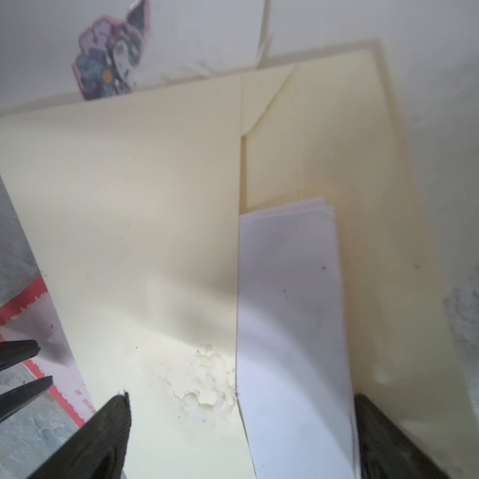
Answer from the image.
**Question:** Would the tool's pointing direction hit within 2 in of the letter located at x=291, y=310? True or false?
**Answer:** True.

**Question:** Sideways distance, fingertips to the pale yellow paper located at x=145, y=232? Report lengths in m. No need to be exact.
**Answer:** 0.03 m left.

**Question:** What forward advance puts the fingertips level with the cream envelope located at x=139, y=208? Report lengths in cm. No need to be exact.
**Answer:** 4 cm.

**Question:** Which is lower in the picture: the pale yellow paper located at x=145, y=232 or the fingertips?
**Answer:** The fingertips.

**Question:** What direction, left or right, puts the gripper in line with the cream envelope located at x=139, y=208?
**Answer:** Left.

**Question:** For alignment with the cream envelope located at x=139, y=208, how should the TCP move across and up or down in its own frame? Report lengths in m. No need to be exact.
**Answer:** 0.03 m left, then 0.06 m up.

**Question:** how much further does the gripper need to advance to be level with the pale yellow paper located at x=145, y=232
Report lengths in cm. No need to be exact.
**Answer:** 3 cm.

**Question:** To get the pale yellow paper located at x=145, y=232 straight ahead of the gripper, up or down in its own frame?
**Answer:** Up.

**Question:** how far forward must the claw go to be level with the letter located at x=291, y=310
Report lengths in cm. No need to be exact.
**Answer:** 2 cm.

